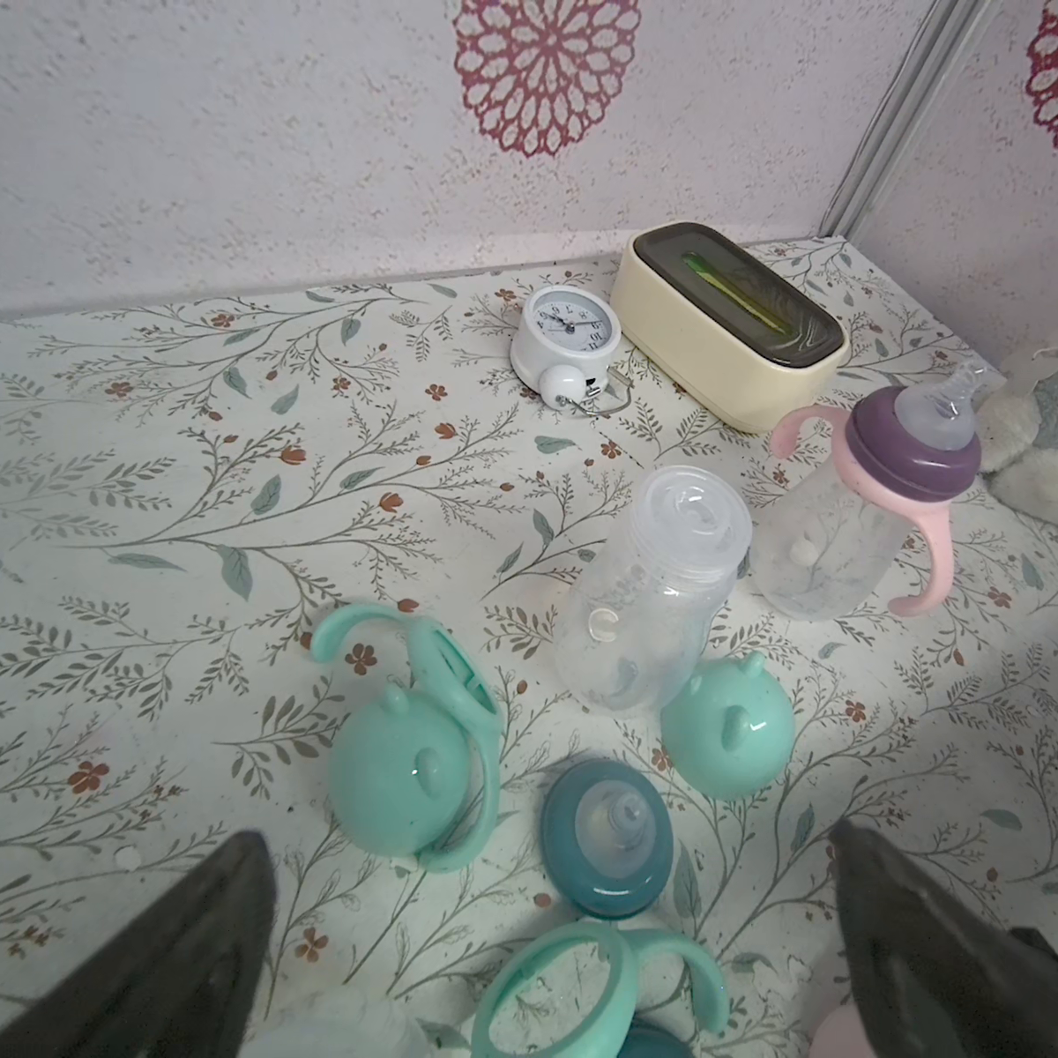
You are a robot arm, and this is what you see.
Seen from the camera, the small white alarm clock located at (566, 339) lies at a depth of 0.46m.
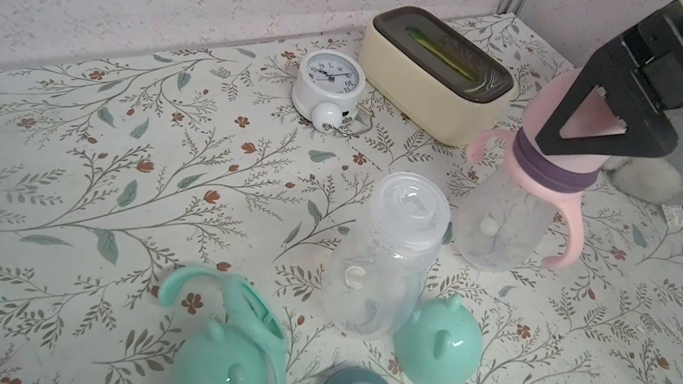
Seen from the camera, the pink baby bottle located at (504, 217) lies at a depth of 0.37m.
